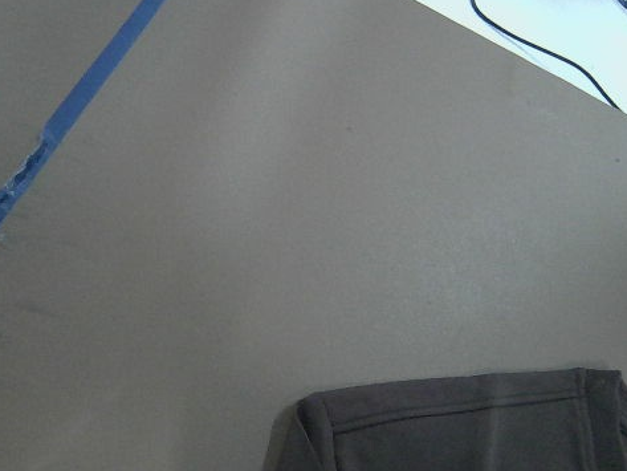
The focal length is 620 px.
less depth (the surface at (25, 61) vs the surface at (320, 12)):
The surface at (25, 61).
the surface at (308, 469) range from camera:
24.5 centimeters.
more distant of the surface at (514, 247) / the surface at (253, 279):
The surface at (514, 247).
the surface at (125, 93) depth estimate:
29.0 centimeters.
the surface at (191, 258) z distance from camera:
26.6 centimeters.
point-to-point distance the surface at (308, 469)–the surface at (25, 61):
22.0 centimeters.
